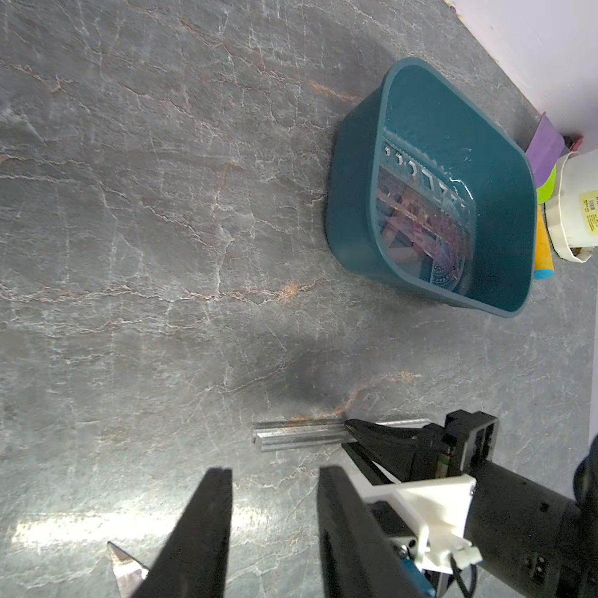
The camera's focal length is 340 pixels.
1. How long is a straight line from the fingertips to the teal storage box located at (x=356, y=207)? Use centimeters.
Around 19.4cm, I'd say.
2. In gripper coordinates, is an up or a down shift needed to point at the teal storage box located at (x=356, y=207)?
Go up.
